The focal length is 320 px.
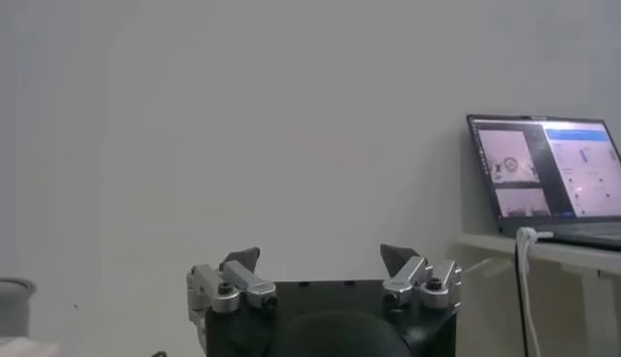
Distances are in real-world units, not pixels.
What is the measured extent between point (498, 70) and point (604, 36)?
304mm

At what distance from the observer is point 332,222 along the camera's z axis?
1.960 ft

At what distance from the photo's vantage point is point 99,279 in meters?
0.540

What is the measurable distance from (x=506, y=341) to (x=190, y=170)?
2.238 feet

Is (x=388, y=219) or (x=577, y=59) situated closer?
(x=388, y=219)

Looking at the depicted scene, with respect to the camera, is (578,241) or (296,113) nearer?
(578,241)

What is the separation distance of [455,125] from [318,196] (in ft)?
1.040

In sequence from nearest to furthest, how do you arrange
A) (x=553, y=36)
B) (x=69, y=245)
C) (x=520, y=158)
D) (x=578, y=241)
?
(x=578, y=241)
(x=69, y=245)
(x=520, y=158)
(x=553, y=36)

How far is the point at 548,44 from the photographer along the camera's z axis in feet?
2.299

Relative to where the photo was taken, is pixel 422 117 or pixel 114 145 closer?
pixel 114 145

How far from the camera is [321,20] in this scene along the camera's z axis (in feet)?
2.005

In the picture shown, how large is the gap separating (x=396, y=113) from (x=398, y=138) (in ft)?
0.164

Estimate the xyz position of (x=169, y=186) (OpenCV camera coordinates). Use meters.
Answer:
(-0.253, 0.005, 0.563)

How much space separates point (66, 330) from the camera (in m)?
0.530

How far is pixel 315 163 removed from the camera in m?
0.598

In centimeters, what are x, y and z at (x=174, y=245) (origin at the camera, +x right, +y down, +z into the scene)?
(-24.3, 10.9, 56.0)

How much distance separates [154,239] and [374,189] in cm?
40.7

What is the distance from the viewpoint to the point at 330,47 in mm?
611

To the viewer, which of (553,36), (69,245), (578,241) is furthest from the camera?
(553,36)

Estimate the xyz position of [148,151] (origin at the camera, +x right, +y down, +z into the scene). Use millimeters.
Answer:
(-289, -57, 561)

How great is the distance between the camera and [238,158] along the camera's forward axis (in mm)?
580

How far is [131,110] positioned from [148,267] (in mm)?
278

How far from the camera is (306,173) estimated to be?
23.41 inches
